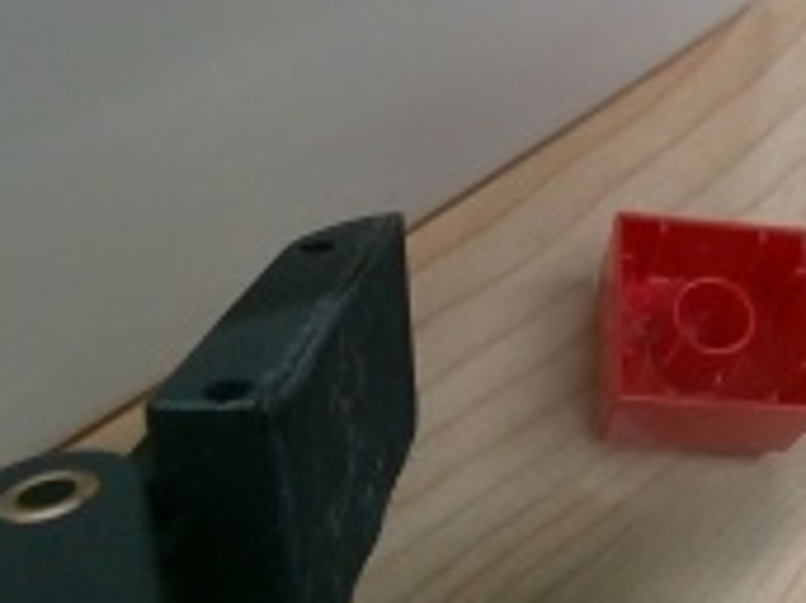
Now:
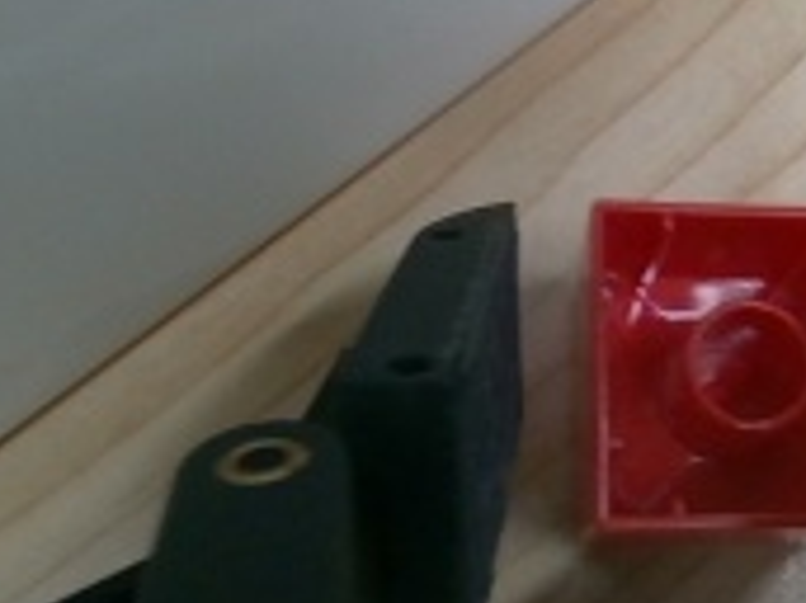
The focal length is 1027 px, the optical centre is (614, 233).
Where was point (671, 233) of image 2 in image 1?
[665, 236]
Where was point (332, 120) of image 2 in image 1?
[459, 151]
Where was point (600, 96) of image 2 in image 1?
[616, 164]
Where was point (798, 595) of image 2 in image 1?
[741, 491]
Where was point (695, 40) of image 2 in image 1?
[681, 131]
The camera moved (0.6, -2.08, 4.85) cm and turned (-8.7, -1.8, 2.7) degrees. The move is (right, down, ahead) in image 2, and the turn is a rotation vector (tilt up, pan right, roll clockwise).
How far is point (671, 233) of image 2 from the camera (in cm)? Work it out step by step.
In image 1: (665, 236)
Lens distortion: small
With the camera's turn undone = (665, 236) rotated by (8.7, 1.8, -2.7) degrees = (695, 76)
Parallax in y = 76 − 233 = -157 px
Pixels from centre = 76 − 233 = -157 px
Depth = (focal length × move down − pixels from centre × move ahead) / parallax = (1027 × (-2.08) − (-157) × 4.85) / (-157) = (-2136.16 − (-761.45)) / (-157) = -1374.71 / (-157) = 8.8 cm
